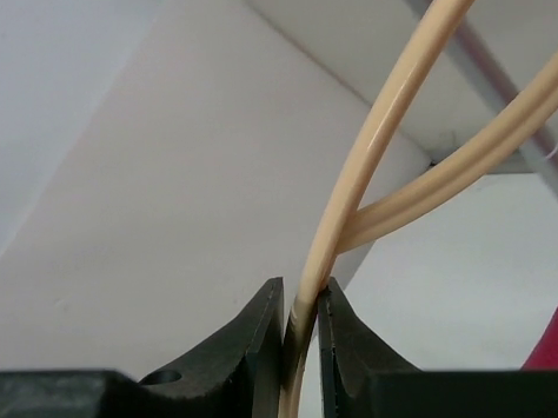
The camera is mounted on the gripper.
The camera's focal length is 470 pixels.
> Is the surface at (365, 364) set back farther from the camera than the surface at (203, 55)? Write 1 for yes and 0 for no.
0
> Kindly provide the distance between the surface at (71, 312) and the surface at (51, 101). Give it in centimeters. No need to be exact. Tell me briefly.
roughly 34 centimetres
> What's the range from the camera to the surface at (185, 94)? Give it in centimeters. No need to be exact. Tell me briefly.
80 centimetres from the camera.
